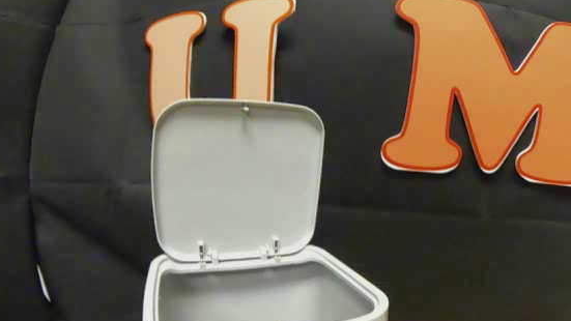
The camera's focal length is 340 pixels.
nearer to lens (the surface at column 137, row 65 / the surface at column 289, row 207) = surface at column 289, row 207
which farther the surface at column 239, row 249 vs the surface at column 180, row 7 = surface at column 180, row 7
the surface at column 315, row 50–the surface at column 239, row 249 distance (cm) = 35.5
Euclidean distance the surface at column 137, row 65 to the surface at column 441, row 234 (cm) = 69.7
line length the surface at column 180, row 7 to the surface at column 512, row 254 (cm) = 81.6
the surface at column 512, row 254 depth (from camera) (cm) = 42.8
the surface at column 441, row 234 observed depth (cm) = 46.5
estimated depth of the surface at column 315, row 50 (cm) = 50.5
